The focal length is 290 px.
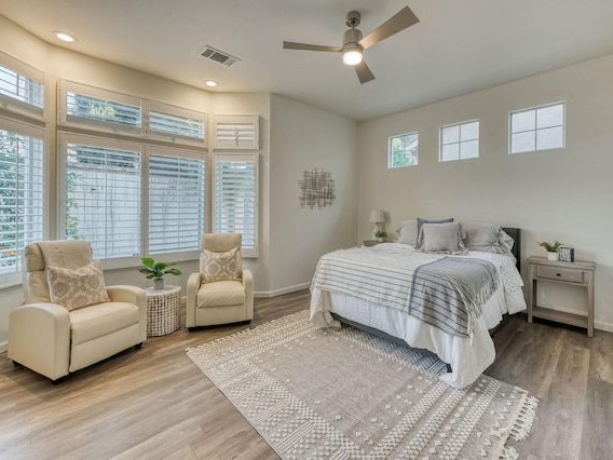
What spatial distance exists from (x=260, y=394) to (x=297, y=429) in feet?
1.44

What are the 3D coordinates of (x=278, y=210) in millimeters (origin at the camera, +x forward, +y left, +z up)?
(4650, 432, 320)

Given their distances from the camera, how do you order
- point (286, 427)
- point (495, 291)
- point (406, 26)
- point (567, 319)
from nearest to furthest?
point (286, 427) < point (406, 26) < point (495, 291) < point (567, 319)

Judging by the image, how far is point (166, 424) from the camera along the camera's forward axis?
6.11ft

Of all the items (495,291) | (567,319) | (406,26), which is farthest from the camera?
(567,319)

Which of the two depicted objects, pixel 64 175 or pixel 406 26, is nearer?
pixel 406 26

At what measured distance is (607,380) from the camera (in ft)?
7.28

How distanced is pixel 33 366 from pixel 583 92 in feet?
20.2

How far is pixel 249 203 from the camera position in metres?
4.55

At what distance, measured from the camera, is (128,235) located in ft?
12.5

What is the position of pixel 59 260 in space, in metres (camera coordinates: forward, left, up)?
(2.78, 2.29, -0.29)

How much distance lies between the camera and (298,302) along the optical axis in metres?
4.27

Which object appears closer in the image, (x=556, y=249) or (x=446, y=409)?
(x=446, y=409)

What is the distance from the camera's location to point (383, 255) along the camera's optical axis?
3262 millimetres

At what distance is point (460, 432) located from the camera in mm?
1733

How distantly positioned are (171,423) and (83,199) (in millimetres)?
2855

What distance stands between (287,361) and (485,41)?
148 inches

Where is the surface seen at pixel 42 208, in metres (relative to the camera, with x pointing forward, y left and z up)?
(3.19, 2.81, 0.22)

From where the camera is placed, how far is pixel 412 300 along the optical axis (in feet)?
7.99

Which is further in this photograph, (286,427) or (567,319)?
(567,319)

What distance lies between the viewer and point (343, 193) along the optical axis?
564cm

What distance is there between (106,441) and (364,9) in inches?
145

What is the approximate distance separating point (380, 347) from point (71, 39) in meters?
4.55
